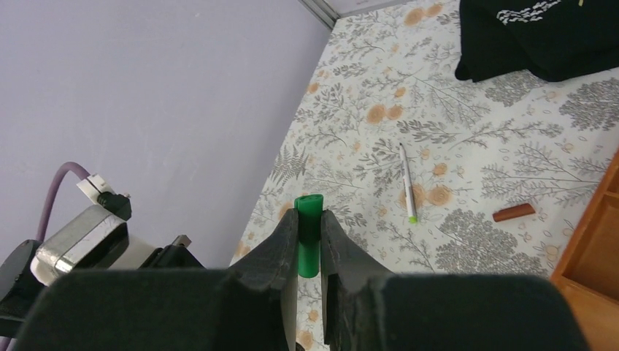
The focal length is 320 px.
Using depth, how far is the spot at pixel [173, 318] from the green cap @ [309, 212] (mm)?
About 103 mm.
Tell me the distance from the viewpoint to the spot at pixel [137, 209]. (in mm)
About 639 mm.
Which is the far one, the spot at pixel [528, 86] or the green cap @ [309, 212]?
The spot at pixel [528, 86].
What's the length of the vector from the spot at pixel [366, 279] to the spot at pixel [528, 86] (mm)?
About 449 mm.
